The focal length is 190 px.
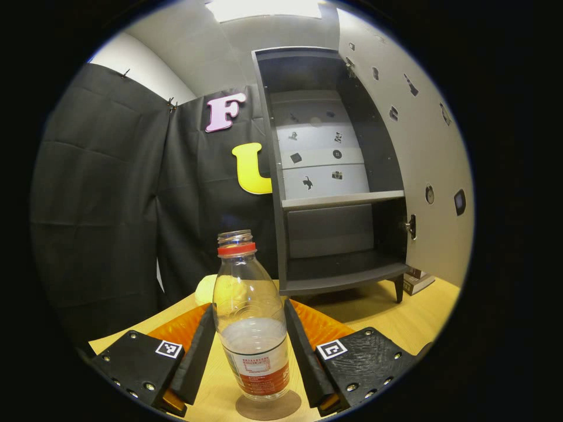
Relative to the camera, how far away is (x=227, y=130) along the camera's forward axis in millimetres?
1014

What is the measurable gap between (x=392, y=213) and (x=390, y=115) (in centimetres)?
31.3

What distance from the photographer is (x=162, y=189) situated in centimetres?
101.3

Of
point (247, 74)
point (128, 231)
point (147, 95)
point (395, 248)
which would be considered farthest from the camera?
point (247, 74)

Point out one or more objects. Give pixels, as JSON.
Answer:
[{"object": "round brown coaster", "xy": [268, 405]}, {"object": "wooden table", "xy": [404, 322]}]

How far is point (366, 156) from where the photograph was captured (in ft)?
2.084

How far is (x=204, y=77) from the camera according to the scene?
2.016 m

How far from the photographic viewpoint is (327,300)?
0.523m

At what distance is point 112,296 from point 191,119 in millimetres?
1397

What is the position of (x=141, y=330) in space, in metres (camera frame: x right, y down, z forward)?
(-0.363, 0.381, 0.293)

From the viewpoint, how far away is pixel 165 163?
1.046 meters

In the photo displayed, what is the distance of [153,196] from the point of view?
994mm

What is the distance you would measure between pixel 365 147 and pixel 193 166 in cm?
92.5

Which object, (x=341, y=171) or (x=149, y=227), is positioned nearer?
(x=341, y=171)

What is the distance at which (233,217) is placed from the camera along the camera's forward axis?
920 millimetres

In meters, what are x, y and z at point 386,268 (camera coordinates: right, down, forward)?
(0.273, 0.160, 0.397)

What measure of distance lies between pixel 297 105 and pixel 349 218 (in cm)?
59.3

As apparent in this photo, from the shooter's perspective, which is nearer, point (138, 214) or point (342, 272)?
point (342, 272)
